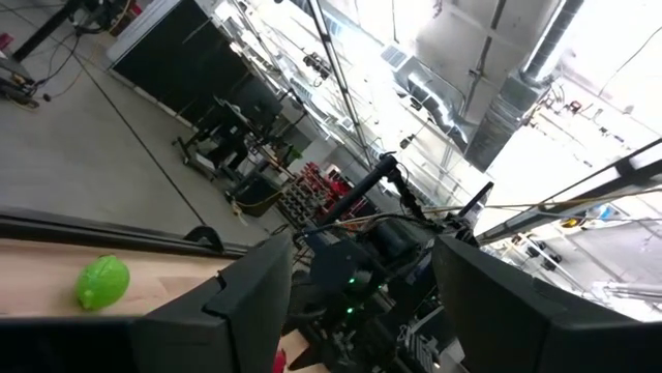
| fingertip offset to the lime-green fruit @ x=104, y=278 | left by 0.286 m, down by 0.180 m and forward by 0.241 m |
